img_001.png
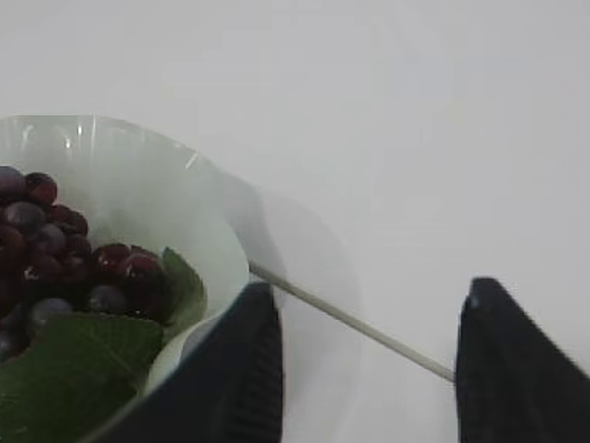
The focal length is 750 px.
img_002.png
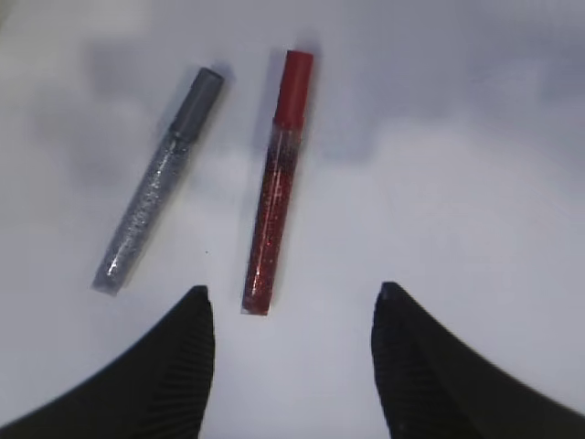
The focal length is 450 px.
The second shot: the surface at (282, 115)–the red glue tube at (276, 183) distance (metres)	0.031
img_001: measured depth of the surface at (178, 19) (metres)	0.577
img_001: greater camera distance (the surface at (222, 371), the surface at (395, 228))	surface at (395, 228)
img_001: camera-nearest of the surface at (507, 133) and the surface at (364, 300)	surface at (364, 300)
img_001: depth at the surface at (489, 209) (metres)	0.402
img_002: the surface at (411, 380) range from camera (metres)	0.089
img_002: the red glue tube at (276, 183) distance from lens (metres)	0.207
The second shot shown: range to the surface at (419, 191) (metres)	0.207
